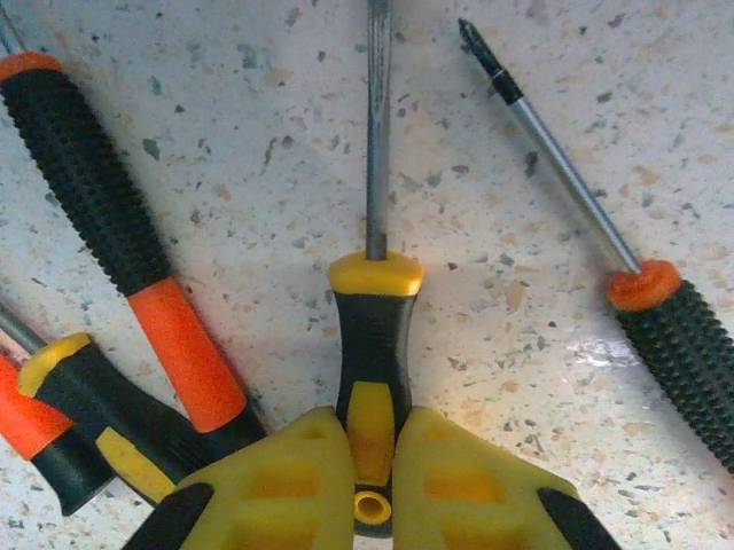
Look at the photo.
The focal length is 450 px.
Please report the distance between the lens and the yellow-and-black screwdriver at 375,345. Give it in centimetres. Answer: The yellow-and-black screwdriver at 375,345 sits about 8.2 cm away.
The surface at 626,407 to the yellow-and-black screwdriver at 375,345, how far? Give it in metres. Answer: Roughly 0.052 m in a straight line.
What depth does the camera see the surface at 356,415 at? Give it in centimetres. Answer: The surface at 356,415 sits about 8.4 cm away.
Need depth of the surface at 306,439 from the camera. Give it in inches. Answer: The surface at 306,439 sits about 3.0 in away.
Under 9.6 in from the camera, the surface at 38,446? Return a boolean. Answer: True
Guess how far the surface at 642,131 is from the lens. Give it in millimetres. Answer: The surface at 642,131 sits about 73 mm away.
